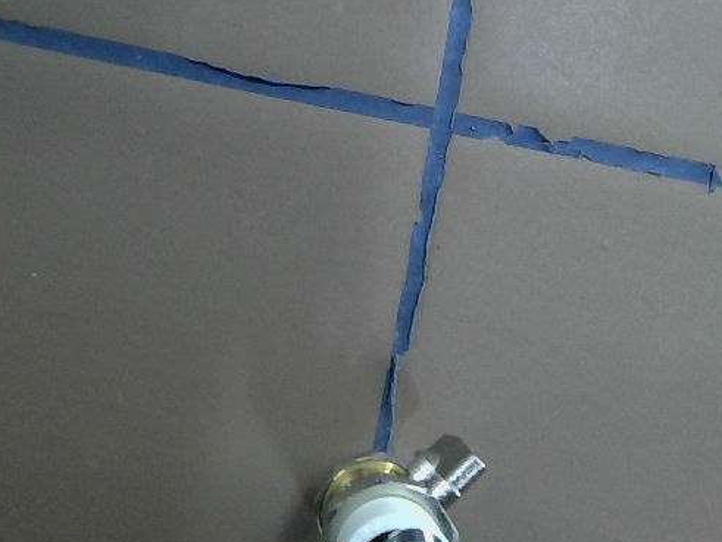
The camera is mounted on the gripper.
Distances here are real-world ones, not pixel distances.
- straight-line distance the spot at [571, 234] to the spot at [706, 176]: 7.0 cm
- sensor-to-spot at [706, 176] distance: 30.7 cm
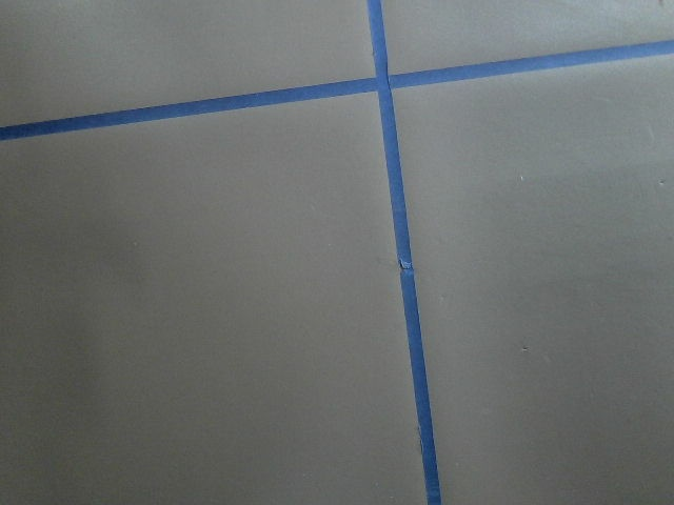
- straight-line distance the spot at [313, 31] to the spot at [508, 483]: 35.9 cm
- sensor-to-spot at [430, 256] distance: 35.7 cm
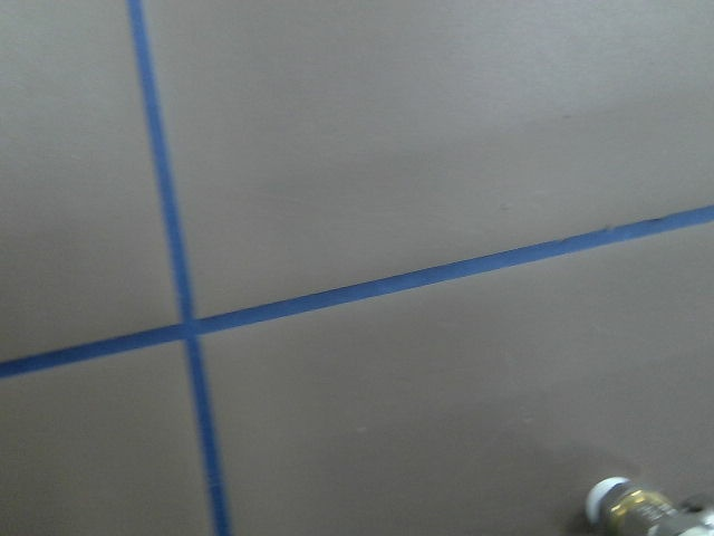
- straight-line distance the spot at [669, 73] to the spot at [424, 85]: 16.5 cm
- sensor-to-spot at [538, 468] distance: 31.6 cm
